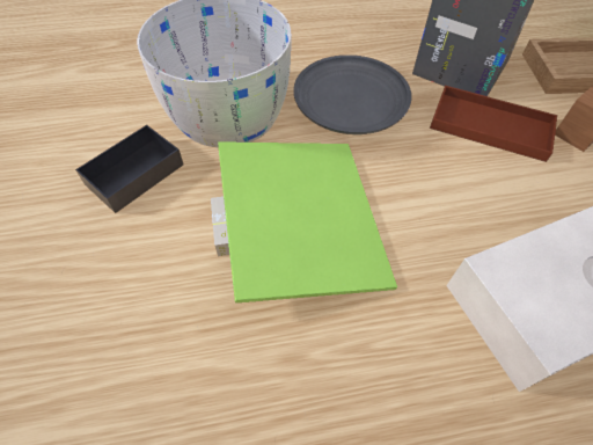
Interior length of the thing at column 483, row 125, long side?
around 116 mm

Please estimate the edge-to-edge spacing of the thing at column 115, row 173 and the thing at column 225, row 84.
around 19 mm

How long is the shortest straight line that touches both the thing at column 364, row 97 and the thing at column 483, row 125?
around 27 mm

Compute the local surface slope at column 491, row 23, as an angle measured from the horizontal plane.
around 90°

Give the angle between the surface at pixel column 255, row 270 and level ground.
around 11°

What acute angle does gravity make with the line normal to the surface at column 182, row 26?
around 88°

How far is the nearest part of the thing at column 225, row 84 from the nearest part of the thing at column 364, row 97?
around 13 mm

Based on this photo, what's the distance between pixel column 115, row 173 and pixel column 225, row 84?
around 149 mm

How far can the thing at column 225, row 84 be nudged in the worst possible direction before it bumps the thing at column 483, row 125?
around 156 mm

